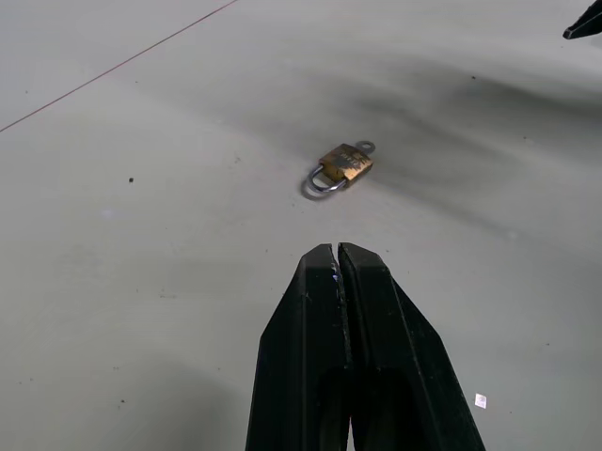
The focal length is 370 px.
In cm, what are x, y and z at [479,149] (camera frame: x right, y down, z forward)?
(11.5, -5.0, 23.7)

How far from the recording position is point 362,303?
68mm

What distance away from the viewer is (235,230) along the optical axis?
182 millimetres

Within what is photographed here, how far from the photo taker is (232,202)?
0.193 metres

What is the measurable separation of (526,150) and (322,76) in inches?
5.96

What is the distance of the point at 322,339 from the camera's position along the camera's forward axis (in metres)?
0.062

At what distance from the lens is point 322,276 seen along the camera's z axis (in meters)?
0.074

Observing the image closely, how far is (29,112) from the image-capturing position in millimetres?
232

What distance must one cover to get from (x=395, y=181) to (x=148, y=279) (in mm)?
141

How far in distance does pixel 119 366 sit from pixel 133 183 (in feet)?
0.329

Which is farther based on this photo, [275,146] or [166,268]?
[275,146]

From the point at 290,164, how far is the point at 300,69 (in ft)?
0.353

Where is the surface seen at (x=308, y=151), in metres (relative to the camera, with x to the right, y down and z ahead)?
(0.004, -0.045, 0.223)

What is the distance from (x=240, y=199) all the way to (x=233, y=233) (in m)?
0.023

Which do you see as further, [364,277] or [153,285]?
[153,285]

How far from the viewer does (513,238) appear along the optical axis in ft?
0.637

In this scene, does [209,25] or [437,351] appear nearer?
[437,351]

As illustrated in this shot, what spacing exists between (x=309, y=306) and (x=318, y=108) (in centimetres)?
20.6

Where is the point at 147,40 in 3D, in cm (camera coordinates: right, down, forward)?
(-12.6, -15.2, 29.8)

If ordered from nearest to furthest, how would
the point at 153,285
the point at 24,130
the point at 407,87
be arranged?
the point at 153,285
the point at 24,130
the point at 407,87

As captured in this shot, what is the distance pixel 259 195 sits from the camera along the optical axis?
198 millimetres

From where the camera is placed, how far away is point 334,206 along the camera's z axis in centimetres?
19.8

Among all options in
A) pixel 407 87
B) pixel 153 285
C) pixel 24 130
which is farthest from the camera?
pixel 407 87
